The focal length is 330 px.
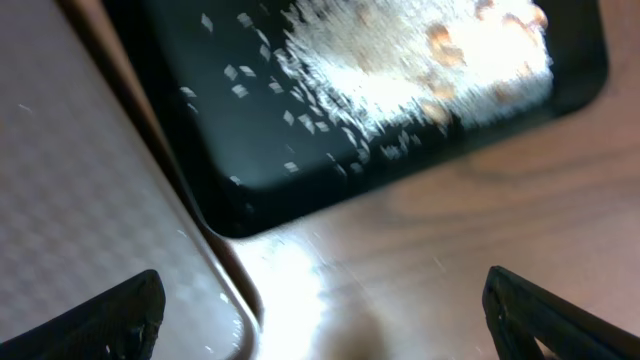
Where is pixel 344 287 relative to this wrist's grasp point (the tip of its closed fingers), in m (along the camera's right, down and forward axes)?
(0.022, 0.053, 0.166)

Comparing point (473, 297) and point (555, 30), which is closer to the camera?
point (555, 30)

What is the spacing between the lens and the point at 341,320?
0.267 m

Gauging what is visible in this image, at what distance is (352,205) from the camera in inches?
9.78

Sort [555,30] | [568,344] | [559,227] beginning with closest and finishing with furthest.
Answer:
[568,344], [555,30], [559,227]

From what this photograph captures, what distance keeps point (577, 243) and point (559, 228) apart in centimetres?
2.2

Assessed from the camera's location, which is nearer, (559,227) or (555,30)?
(555,30)

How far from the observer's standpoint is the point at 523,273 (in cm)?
26.9

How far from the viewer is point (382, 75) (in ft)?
0.743

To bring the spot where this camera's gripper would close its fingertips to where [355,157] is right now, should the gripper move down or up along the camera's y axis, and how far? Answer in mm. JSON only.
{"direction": "up", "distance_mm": 50}

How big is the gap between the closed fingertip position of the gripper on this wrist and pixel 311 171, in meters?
0.149

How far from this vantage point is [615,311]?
28.1 centimetres

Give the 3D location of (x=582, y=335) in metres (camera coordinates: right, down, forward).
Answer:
(0.050, 0.030, 0.061)

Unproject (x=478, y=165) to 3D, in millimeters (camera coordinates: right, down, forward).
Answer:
(124, -10, 248)

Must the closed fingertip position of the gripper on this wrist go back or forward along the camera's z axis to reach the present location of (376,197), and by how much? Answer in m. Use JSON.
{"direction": "forward", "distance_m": 0.153}

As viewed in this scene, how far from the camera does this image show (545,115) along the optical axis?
0.726 feet

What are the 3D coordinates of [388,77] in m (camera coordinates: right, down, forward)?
(0.050, -0.071, 0.227)

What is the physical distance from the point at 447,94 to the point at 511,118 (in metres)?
0.050

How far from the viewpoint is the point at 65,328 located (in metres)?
0.062

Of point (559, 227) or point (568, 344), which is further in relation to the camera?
point (559, 227)

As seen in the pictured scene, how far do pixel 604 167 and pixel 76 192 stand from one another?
402 mm

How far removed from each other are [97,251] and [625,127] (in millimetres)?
414

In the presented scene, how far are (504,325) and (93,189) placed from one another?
0.258m

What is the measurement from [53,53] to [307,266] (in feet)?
0.753

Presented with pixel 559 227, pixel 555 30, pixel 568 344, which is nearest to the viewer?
pixel 568 344

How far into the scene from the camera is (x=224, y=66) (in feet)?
0.725

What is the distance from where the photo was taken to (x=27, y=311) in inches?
9.66
